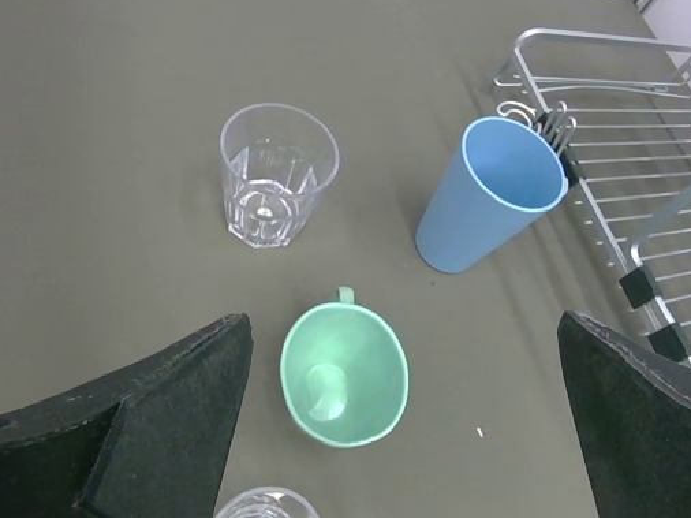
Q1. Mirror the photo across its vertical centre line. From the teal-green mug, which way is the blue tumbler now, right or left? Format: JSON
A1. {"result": "left"}

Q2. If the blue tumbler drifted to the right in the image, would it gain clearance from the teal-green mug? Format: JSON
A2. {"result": "yes"}

